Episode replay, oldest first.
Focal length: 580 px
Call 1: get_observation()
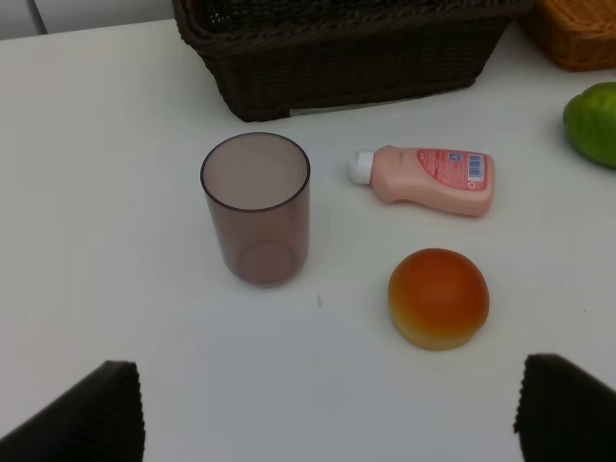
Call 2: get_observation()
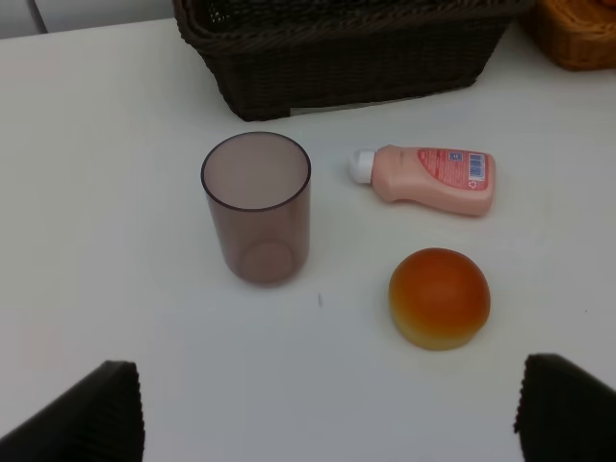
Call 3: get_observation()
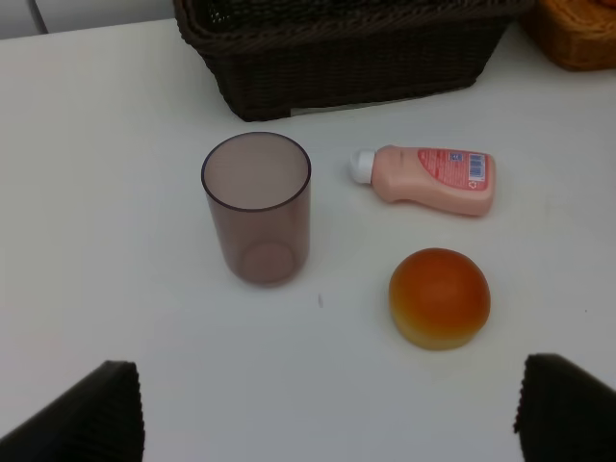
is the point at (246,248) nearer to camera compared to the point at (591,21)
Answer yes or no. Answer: Yes.
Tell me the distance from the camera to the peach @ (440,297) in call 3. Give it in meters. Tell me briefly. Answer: It's roughly 0.375 metres from the lens.
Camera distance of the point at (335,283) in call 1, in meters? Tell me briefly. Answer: Roughly 0.432 metres from the viewpoint.
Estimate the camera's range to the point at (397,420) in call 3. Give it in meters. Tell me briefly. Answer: 0.371 metres.
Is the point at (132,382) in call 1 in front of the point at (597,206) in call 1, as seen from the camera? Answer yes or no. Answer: Yes.
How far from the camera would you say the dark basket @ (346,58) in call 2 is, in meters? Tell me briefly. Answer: 0.482 metres, roughly.
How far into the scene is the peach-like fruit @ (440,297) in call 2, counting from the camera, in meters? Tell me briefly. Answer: 0.375 metres.
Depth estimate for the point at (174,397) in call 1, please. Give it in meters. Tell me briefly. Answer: Roughly 0.380 metres.
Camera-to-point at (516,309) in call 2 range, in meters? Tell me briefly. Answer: Somewhere near 0.418 metres.
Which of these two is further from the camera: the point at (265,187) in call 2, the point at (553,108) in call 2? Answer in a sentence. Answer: The point at (553,108) in call 2 is the more distant one.
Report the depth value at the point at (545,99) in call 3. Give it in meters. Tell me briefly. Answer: Estimated at 0.550 metres.
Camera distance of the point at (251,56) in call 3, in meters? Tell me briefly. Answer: Maybe 0.457 metres.
